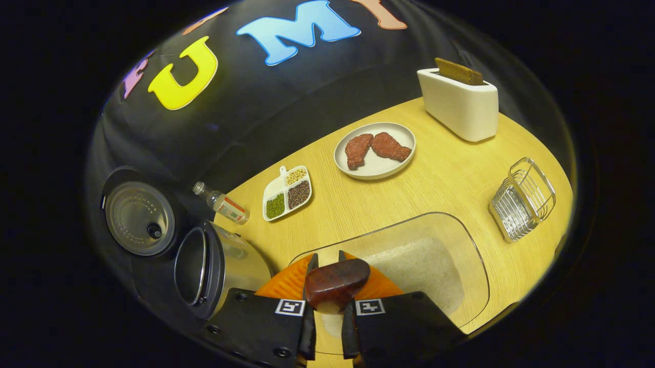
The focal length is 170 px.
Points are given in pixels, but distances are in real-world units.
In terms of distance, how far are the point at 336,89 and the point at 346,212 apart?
46.6cm

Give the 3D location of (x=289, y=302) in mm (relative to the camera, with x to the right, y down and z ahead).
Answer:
(-21, 71, 67)

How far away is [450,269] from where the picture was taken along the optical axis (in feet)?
0.519

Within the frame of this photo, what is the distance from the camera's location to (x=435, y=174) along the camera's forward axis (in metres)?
0.269

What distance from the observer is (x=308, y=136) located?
0.576m

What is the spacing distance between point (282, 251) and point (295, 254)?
1.40 inches

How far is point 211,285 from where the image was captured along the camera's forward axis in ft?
0.503

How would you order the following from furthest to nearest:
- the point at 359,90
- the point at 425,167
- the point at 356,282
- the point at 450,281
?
the point at 359,90 > the point at 425,167 > the point at 450,281 > the point at 356,282

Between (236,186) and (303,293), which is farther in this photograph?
(236,186)

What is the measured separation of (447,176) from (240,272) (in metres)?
0.405

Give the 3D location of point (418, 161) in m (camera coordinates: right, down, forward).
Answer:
(0.189, -0.063, 0.307)

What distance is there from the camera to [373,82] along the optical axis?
1.543 feet

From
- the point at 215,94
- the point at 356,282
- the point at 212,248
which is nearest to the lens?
the point at 356,282

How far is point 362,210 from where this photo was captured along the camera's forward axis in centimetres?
30.0

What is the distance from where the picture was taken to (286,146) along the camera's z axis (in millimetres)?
587

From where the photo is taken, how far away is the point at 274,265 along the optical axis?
0.303 meters

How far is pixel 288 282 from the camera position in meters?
0.094

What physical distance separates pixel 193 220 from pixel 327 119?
88.7 centimetres

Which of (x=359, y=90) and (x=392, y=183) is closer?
(x=392, y=183)

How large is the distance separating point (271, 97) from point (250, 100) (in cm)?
7.1

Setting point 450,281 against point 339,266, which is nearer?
point 339,266

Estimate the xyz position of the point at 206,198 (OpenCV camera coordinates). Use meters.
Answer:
(-0.321, 0.031, 0.344)

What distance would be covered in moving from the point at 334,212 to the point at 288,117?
1.332 feet
